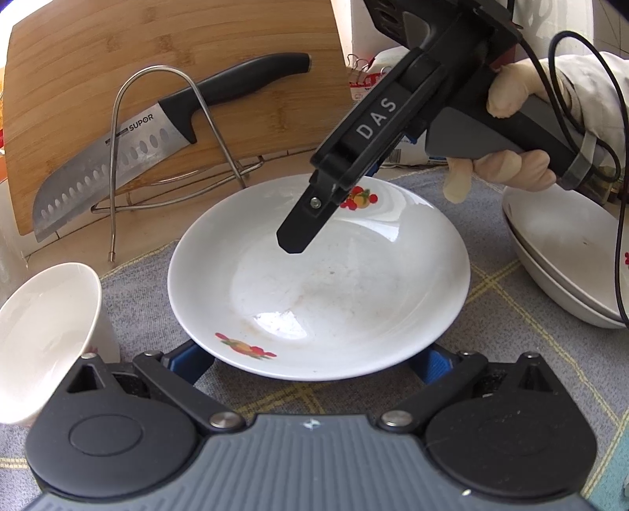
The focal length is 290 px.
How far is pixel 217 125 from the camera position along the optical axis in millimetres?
219

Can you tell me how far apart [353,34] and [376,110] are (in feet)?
1.051

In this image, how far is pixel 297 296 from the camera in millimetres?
172

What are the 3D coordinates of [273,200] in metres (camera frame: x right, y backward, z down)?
(-0.028, -0.218, -0.047)

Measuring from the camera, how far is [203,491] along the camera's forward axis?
0.039 meters

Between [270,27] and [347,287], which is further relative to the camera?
[270,27]

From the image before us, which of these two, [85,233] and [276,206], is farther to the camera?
[85,233]

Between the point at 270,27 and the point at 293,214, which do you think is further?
the point at 270,27

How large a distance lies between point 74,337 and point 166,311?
74 mm

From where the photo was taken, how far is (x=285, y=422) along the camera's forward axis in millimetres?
60

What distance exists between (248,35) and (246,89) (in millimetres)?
65

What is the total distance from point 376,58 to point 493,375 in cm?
38.0

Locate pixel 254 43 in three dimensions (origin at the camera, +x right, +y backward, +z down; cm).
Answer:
(-5.0, -20.5, -19.5)

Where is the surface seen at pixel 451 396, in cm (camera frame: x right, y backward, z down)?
(3.8, -6.7, 3.6)

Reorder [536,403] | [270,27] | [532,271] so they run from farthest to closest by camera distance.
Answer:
[270,27] > [532,271] > [536,403]

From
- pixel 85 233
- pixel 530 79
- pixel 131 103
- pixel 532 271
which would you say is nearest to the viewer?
pixel 530 79

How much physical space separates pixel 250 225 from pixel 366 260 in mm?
85

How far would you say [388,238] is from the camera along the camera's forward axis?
0.653ft

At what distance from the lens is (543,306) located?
0.520ft

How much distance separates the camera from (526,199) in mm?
219

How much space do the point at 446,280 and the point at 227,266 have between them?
132 mm

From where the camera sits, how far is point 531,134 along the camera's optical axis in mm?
122

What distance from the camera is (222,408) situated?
0.067m
